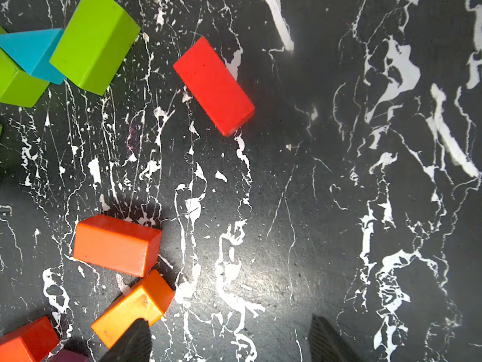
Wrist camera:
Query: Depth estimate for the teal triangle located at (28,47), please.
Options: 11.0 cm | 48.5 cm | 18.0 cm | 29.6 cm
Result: 18.0 cm
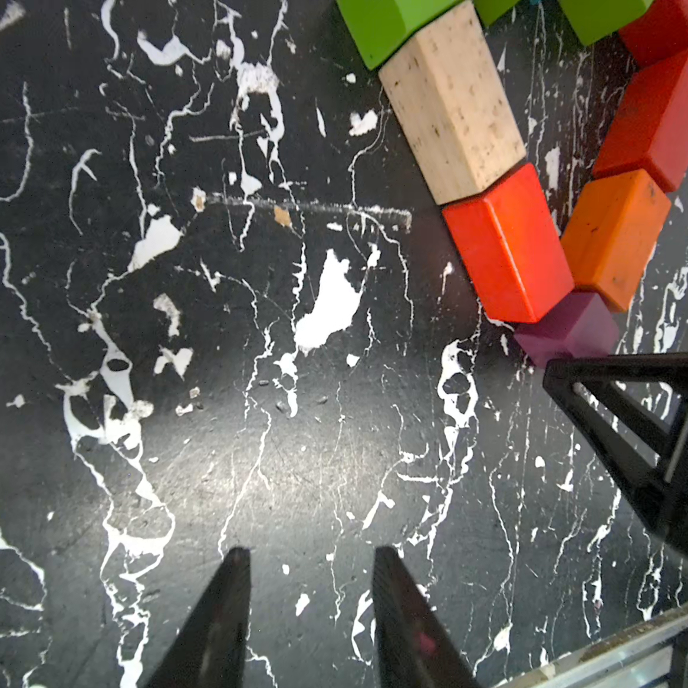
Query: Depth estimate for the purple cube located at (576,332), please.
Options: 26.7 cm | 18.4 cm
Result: 18.4 cm
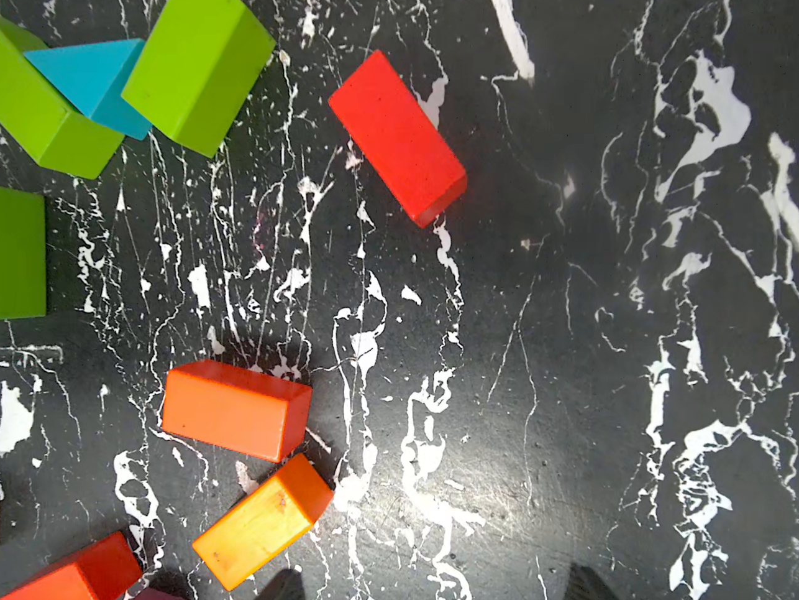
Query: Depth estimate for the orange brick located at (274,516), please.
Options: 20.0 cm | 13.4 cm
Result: 20.0 cm
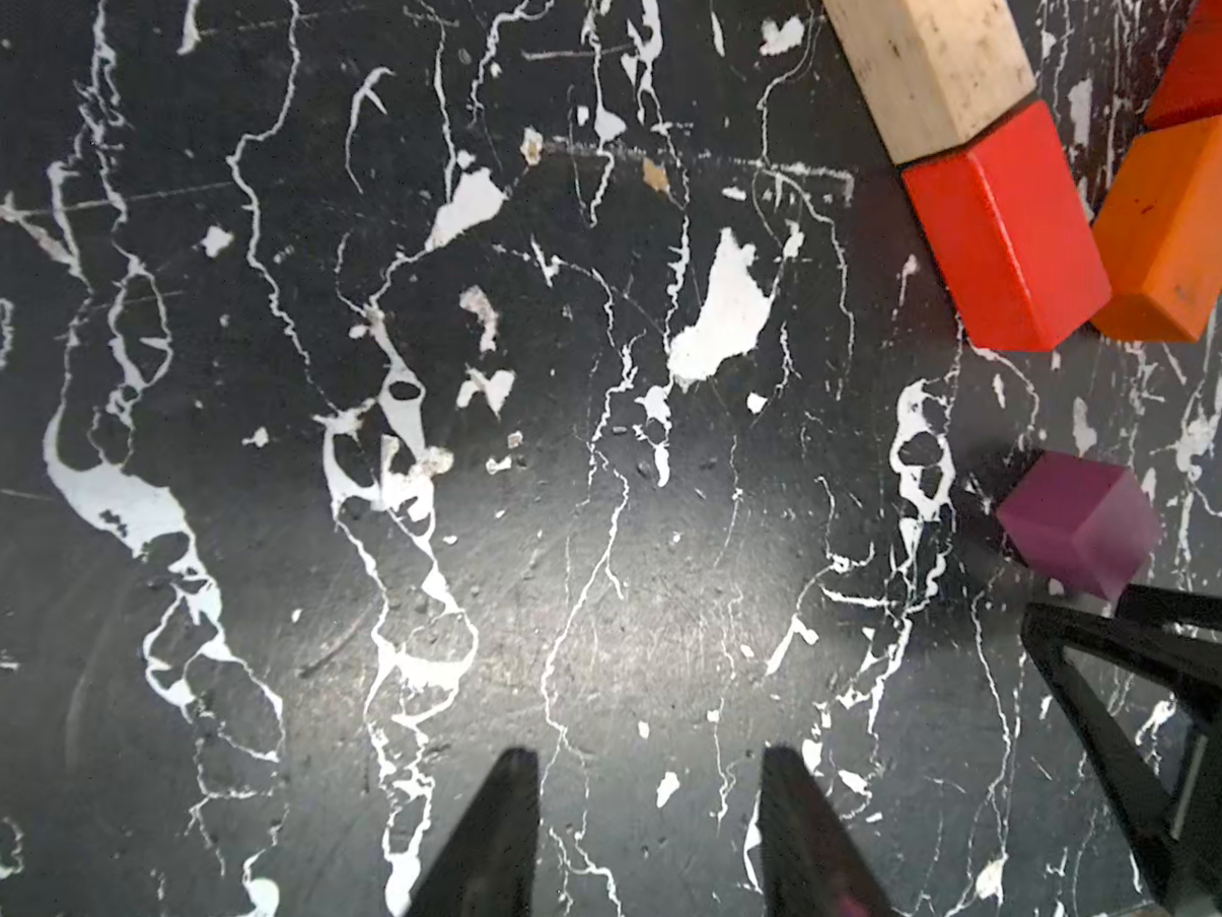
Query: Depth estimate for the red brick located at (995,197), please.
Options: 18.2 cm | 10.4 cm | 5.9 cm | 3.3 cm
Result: 18.2 cm
